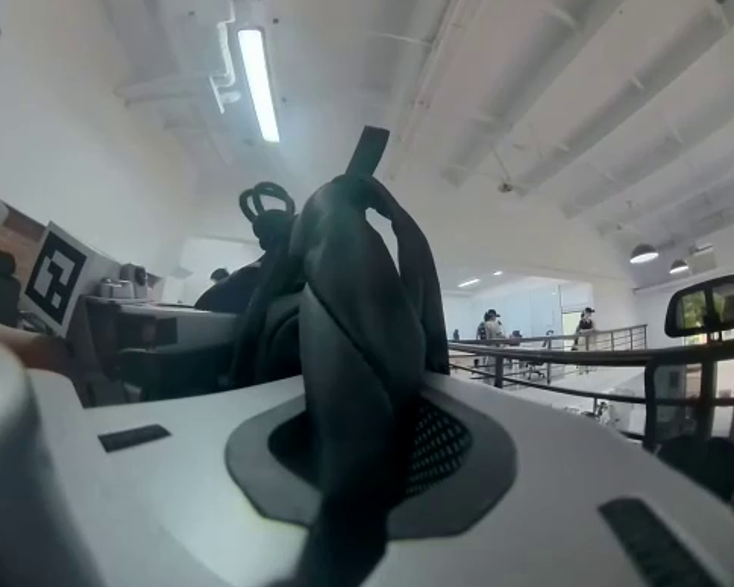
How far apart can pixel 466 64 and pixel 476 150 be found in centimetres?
136.3

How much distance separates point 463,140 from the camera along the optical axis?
99.31 inches

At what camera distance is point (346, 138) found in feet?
8.50

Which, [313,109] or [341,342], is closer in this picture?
[341,342]

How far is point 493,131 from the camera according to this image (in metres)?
2.27

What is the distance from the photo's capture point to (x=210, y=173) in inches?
116.40

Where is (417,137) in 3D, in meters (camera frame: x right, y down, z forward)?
(0.659, -2.046, 2.535)

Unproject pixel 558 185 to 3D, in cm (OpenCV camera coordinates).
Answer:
(344.6, -181.4, 301.6)

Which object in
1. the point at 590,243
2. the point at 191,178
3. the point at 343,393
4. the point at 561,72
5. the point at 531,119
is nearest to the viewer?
the point at 343,393

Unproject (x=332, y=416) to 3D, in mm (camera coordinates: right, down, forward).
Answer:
(-13, 47, 85)

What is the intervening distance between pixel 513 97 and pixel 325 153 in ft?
8.45

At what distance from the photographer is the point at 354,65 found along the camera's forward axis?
159.2 cm

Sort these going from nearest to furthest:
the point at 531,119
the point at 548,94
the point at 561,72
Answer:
the point at 561,72, the point at 548,94, the point at 531,119

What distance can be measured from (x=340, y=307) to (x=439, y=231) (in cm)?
414.3

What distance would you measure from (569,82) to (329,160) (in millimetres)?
3305

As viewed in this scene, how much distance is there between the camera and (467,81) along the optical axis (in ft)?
5.44

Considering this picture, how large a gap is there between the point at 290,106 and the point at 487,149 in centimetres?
262.6

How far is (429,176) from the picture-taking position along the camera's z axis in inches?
132.93

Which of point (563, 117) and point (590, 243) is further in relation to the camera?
point (590, 243)

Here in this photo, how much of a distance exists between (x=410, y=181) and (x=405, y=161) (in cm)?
49.7

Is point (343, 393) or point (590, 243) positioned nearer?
point (343, 393)

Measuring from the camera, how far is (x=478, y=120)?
2.15 m

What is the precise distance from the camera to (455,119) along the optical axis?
7.199ft
